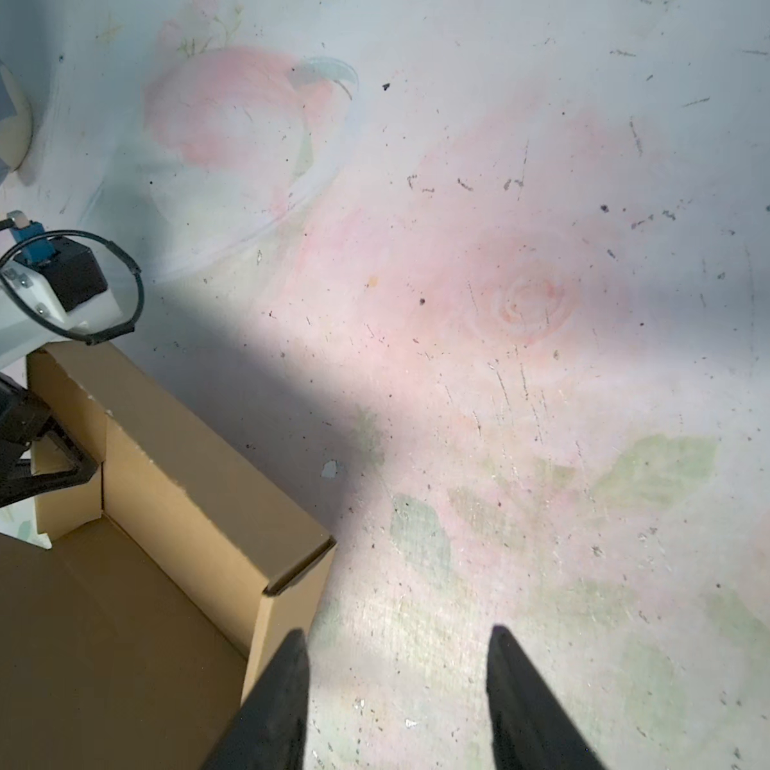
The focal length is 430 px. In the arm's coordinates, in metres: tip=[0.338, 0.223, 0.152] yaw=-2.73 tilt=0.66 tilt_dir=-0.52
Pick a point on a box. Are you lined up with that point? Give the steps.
Box: pixel (88, 653)
Where the gripper would land if it went straight down: (502, 520)
Offset right in the picture ≈ -0.213 m
Offset up in the picture ≈ -0.072 m
Picture right, in the arm's axes = (cos(yaw), sin(yaw)) = (cos(-2.73), sin(-2.73)) = (-0.916, -0.400)
Picture up, in the arm's axes = (-sin(yaw), cos(yaw)) = (0.400, -0.916)
Move = offset right × picture right + offset up × picture up = -0.213 × (-0.916, -0.400) + (-0.072) × (0.400, -0.916) = (0.166, 0.151) m
Goal = tip + move = (0.338, 0.223) + (0.166, 0.151) = (0.504, 0.374) m
Length of the move = √(0.166² + 0.151²) = 0.224 m
Lined up (within 0.02 m)? 0.224 ≥ 0.02, so no
